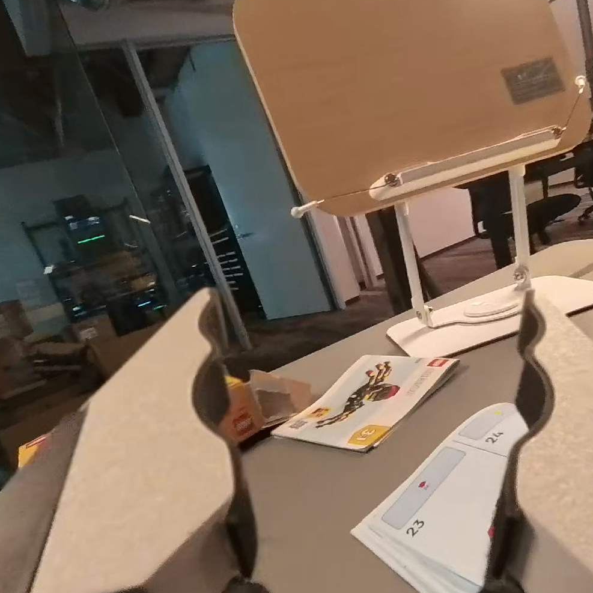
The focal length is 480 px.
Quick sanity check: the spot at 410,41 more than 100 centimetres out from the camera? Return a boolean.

false

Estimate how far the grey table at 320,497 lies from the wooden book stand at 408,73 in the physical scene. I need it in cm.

40.5 centimetres

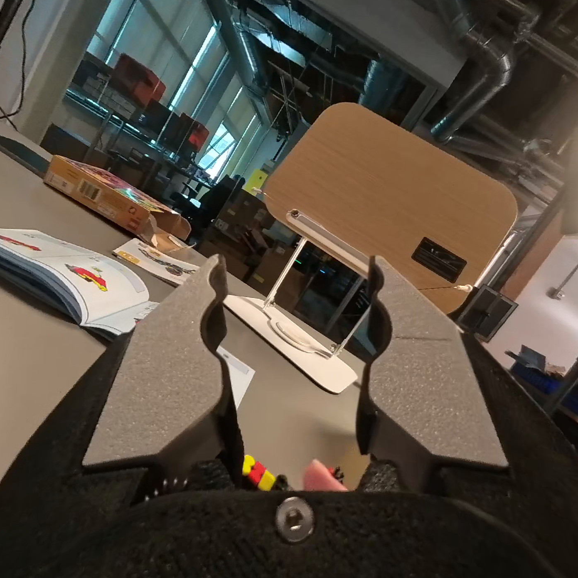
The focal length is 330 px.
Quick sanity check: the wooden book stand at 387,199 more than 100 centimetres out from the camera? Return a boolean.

false

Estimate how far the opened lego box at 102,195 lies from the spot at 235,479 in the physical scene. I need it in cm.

46.6 centimetres

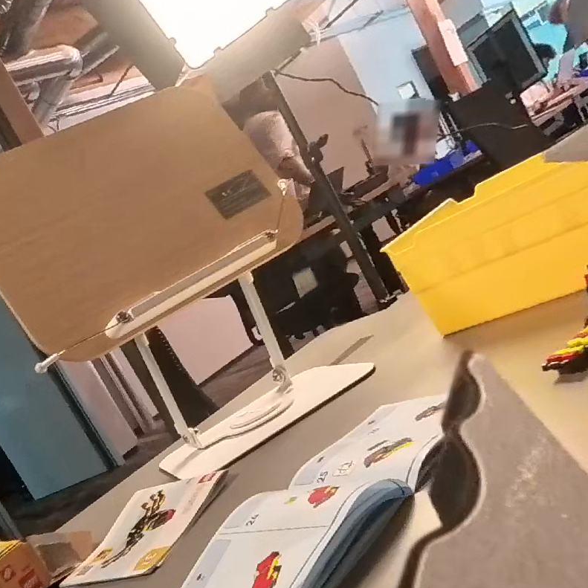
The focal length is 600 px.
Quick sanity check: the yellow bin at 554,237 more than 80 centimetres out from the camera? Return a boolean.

false

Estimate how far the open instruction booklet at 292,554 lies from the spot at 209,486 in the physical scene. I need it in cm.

19.6 centimetres

